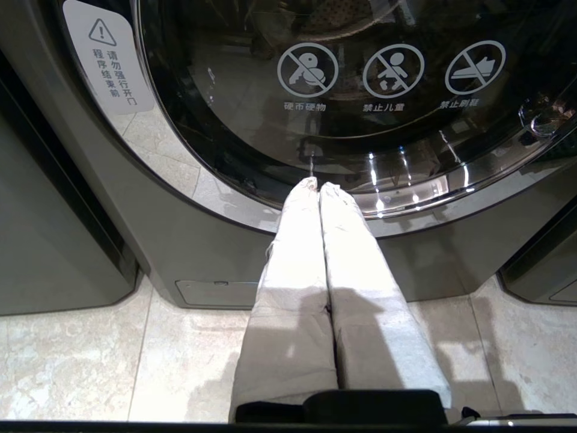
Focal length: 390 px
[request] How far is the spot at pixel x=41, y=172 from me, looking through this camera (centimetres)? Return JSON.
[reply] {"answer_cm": 47.8}
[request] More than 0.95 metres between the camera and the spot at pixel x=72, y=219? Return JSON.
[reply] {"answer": false}
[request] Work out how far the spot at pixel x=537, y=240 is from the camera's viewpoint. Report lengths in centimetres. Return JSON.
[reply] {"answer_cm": 69.8}
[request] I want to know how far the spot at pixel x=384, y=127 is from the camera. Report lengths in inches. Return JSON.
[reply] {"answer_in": 15.8}
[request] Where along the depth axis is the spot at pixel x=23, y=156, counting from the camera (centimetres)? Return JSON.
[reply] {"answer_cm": 45.0}
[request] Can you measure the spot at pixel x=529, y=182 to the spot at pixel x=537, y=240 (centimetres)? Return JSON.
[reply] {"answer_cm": 28.3}
